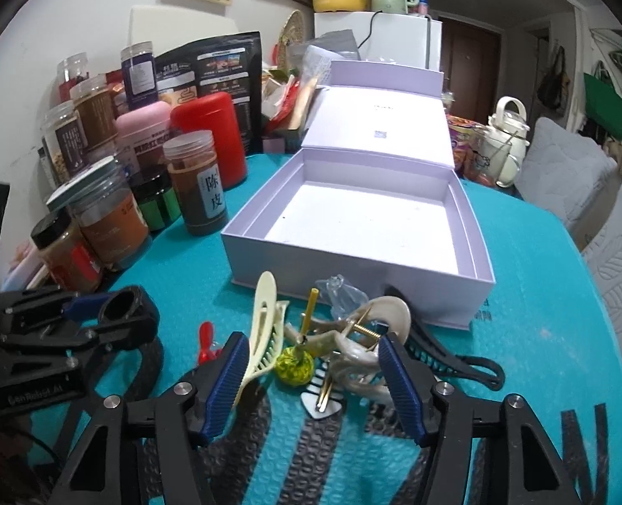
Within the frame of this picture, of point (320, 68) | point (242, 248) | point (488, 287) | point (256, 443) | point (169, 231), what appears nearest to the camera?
point (256, 443)

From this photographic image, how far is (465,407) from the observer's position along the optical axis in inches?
2.29

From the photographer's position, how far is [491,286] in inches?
6.15

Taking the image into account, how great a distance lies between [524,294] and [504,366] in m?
0.103

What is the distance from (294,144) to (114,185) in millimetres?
321

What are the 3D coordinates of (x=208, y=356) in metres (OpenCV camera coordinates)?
(-0.067, 0.067, 0.150)

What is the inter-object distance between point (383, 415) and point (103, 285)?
13.01 inches

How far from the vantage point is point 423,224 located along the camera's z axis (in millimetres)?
302

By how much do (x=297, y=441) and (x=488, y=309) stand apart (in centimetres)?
20.3

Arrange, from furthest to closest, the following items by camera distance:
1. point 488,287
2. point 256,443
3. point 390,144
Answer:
point 390,144
point 488,287
point 256,443

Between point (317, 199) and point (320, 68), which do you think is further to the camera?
point (320, 68)

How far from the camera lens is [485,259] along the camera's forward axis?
7.04 inches

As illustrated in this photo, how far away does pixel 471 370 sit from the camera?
136 mm

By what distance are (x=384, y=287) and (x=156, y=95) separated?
44.1 cm

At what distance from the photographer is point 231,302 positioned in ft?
0.727

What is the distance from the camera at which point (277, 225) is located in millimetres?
303

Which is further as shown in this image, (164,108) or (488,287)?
(164,108)

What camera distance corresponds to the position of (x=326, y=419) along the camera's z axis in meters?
0.143

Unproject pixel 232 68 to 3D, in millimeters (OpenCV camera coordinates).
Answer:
(-138, -329, 363)

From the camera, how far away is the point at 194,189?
260 millimetres

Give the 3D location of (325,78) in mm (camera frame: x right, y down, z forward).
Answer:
(30, -366, 457)

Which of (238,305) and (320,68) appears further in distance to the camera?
(320,68)

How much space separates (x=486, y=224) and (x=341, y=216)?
0.686 feet
